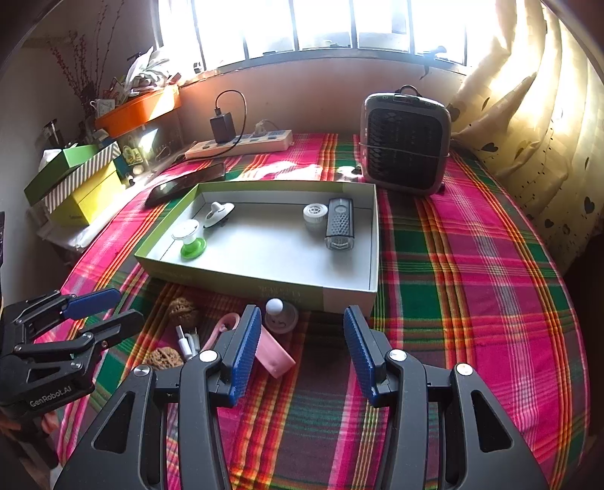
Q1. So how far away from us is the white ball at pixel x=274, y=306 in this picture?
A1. I'd estimate 157 millimeters.

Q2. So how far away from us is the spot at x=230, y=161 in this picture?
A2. I'd estimate 445 millimeters.

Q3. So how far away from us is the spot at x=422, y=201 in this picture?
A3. I'd estimate 276 millimeters.

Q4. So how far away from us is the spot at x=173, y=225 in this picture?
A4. I'd estimate 263 millimeters.

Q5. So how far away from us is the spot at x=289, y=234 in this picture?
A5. I'd estimate 252 millimeters.

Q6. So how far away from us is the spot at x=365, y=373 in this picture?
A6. I'd estimate 76 millimeters.

